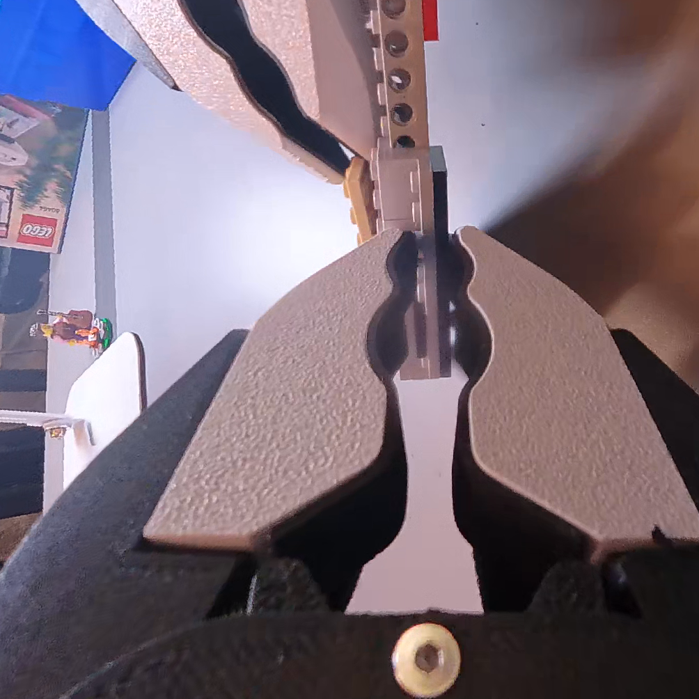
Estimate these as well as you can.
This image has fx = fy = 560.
The camera's distance to the spot at [82, 290] comes out to 56 centimetres.
The spot at [530, 278] is more remote from the camera than the spot at [630, 556] by 4 centimetres.
The direct distance between the spot at [530, 72] and the spot at [82, 290] works out to 49 centimetres.
Of the spot at [530, 72] and the spot at [385, 104], nearest the camera position is the spot at [385, 104].
